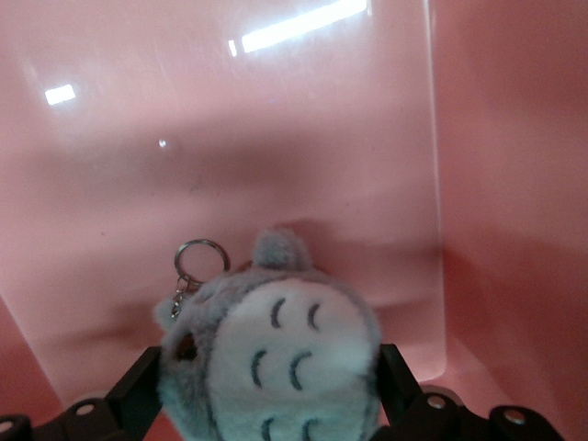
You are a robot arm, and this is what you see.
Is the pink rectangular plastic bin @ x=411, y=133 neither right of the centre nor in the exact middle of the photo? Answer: no
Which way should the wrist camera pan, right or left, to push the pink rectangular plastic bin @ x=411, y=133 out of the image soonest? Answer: left
